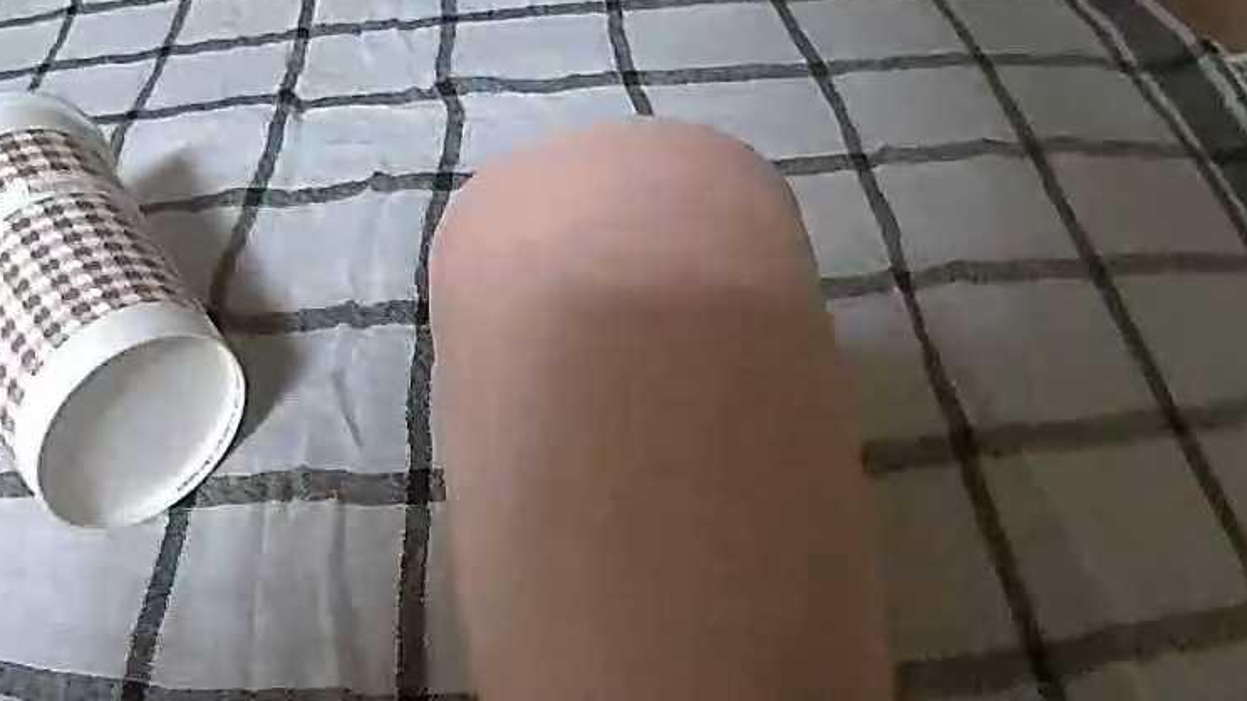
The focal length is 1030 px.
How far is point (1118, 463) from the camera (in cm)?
21.1
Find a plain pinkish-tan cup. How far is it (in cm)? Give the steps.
Pixel: (642, 408)
Endpoints: (449, 501), (858, 454)
Size in pixels = √((858 − 449)² + (501 − 454)²) = 412 px
Physical size ≈ 6.3 cm
Depth = focal length × physical size ÷ size in pixels = 1030 × 6.3 ÷ 412 = 15.8 cm
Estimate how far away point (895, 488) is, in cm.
21.0
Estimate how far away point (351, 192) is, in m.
0.284
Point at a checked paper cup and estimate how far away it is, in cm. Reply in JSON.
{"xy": [10, 250], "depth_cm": 18.6}
